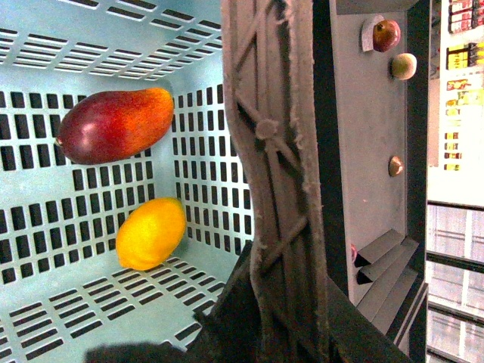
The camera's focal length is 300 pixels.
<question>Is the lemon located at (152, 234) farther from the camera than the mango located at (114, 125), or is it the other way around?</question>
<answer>The lemon</answer>
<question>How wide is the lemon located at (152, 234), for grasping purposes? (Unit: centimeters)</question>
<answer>Roughly 6.4 cm</answer>
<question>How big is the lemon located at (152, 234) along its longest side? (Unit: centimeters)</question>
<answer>Roughly 9.5 cm</answer>
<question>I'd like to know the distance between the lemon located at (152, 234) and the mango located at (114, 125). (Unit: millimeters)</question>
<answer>Roughly 119 mm</answer>
